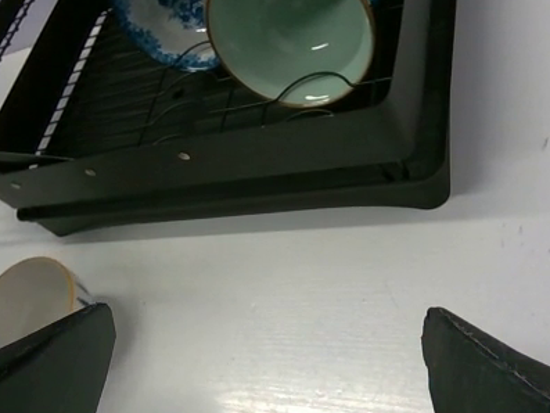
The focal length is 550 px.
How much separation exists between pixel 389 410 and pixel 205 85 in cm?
35.5

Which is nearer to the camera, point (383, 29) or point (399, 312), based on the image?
point (399, 312)

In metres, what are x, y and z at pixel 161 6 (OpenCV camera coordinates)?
(-0.105, -0.184, 0.518)

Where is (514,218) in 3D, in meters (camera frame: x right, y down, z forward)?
(0.156, 0.008, 0.351)

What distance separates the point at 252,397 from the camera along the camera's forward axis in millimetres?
370

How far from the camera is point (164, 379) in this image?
41.3 centimetres

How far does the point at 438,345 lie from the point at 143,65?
0.55 meters

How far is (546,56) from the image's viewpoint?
0.41 metres

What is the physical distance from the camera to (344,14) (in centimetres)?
37.9

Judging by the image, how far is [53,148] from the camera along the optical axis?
1.942 feet

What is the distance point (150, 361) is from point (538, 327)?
0.28 m

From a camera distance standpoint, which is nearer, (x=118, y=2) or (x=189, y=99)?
(x=118, y=2)

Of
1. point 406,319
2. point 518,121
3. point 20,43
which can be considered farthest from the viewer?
point 20,43

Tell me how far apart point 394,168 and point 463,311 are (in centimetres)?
10.1

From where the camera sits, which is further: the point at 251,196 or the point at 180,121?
the point at 180,121

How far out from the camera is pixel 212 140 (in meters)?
0.37

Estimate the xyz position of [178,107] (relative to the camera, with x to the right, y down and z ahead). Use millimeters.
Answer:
(-95, -96, 547)

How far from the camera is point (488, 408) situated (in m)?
0.10

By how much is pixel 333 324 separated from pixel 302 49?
0.670 ft

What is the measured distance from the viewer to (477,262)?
34.7 centimetres

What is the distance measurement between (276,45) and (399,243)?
0.17m

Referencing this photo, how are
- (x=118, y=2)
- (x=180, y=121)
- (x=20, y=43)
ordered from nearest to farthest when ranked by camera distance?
1. (x=118, y=2)
2. (x=180, y=121)
3. (x=20, y=43)

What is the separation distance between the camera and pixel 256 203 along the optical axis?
0.43 meters
